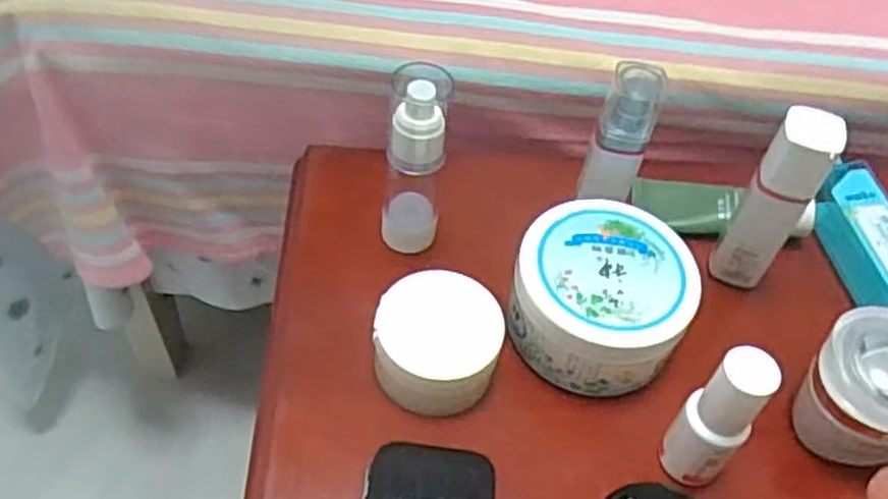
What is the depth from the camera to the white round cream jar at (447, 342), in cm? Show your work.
Opposite edges: (438, 269), (438, 417)
Real size across the view ~ 7.7 cm
Size in the image = 417 - 269 = 148 px
Focal length ~ 800 px
Distance = focal length * real size / size in the image = 800 * 7.7 / 148 = 41.6 cm
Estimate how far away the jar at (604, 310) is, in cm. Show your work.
Opposite edges: (604, 199), (604, 397)
Real size across the view ~ 10.9 cm
Size in the image = 397 - 199 = 198 px
Distance = focal length * real size / size in the image = 800 * 10.9 / 198 = 44.0 cm
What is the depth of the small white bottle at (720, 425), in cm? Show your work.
Opposite edges: (771, 355), (669, 477)
Real size across the view ~ 7.5 cm
Size in the image = sqrt((771 - 669)**2 + (477 - 355)**2) = 159 px
Distance = focal length * real size / size in the image = 800 * 7.5 / 159 = 37.7 cm
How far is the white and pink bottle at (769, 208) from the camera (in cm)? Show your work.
Opposite edges: (826, 110), (730, 285)
Real size across the view ~ 11.2 cm
Size in the image = sqrt((826 - 730)**2 + (285 - 110)**2) = 200 px
Distance = focal length * real size / size in the image = 800 * 11.2 / 200 = 44.8 cm
